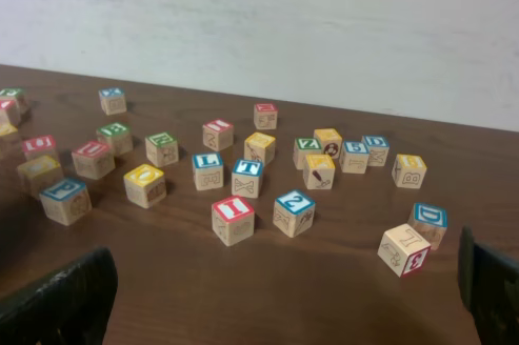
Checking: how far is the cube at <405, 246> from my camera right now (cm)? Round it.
30 centimetres

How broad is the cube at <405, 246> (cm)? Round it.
5 centimetres

